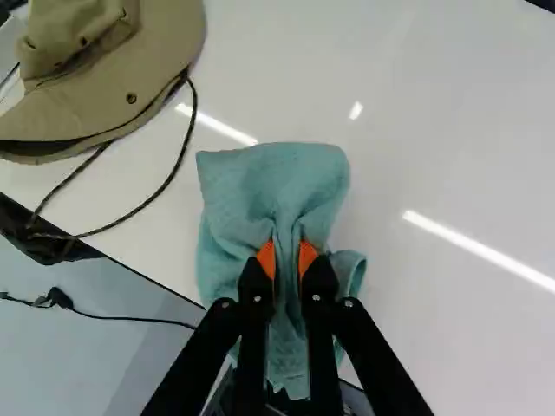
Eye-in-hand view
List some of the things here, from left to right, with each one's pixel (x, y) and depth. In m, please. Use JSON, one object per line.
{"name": "black cable", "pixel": [55, 296], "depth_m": 0.897}
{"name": "beige bucket hat", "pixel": [93, 73], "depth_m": 0.234}

